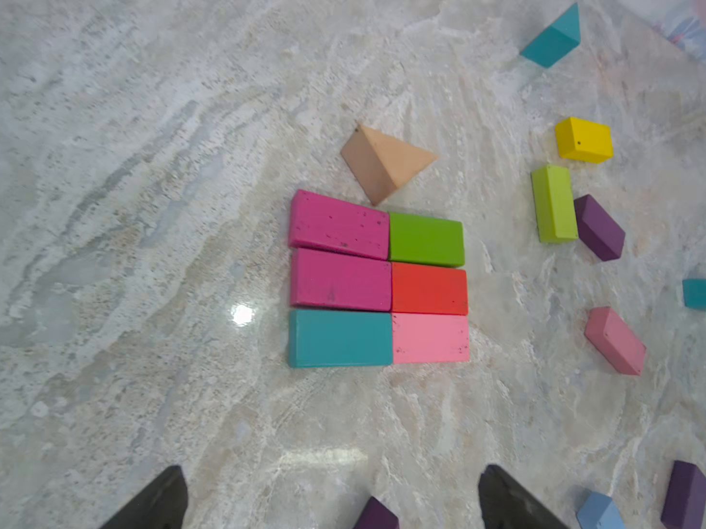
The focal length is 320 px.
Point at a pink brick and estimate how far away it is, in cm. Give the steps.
Position in the image: (613, 338)
Edge pixels: (590, 313), (642, 369)
Size in pixels = √((642 − 590)² + (369 − 313)²) = 76 px
Physical size ≈ 6.6 cm
Depth = focal length × physical size ÷ size in pixels = 320 × 6.6 ÷ 76 = 27.8 cm
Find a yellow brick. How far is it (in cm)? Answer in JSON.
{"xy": [584, 139], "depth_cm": 29.9}
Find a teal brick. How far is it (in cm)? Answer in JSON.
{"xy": [333, 338], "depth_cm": 18.0}
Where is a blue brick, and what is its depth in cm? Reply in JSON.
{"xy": [559, 39], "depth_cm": 28.5}
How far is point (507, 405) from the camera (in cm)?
24.3
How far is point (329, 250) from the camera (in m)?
0.189
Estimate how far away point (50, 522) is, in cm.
13.6
